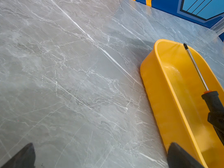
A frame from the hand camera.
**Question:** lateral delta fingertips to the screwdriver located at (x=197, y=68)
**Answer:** right by 21.1 cm

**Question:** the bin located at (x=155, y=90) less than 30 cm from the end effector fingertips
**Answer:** yes

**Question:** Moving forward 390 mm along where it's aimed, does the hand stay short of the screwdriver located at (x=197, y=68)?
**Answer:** no

